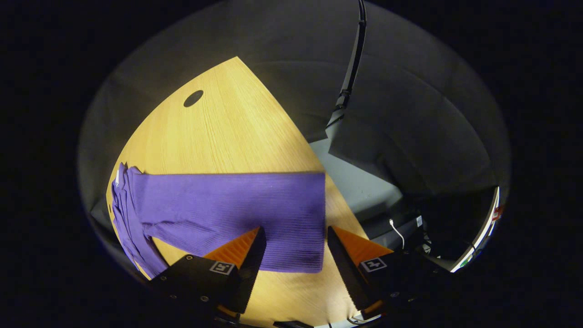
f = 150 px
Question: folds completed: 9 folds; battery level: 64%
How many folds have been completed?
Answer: 9 folds

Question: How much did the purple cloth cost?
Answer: I can't tell its price from the photo.

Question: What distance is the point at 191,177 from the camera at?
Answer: 16.9 cm

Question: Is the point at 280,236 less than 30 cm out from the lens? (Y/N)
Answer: Y

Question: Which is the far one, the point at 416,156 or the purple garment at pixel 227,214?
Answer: the point at 416,156

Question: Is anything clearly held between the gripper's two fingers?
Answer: No, nothing is clearly held.

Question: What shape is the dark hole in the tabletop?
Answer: It looks like an oval in this view.

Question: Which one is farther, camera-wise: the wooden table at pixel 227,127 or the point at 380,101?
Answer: the point at 380,101

